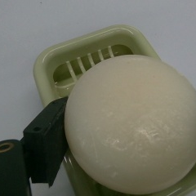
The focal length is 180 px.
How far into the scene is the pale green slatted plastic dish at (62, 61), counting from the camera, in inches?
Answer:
5.4 inches
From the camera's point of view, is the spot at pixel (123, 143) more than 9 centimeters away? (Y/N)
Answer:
N
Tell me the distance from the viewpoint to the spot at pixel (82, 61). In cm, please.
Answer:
14.1 centimeters
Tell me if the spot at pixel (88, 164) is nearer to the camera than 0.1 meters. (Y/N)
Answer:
Y
